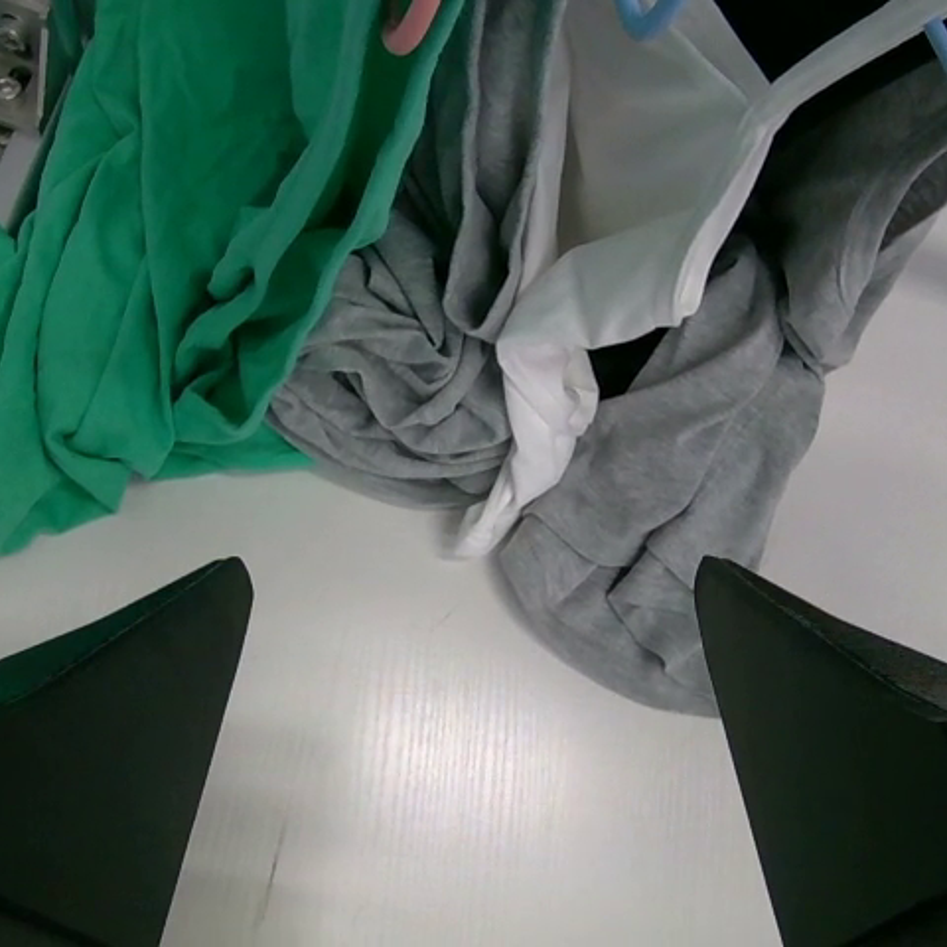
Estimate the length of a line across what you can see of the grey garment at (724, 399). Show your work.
Actual size: about 29.4 cm
Opposite edges: (586, 674), (881, 89)
Size in the image = sqrt((881 - 586)^2 + (674 - 89)^2) = 655 px
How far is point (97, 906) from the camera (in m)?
0.09
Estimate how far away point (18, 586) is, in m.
0.34
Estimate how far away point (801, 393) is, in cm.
41.4
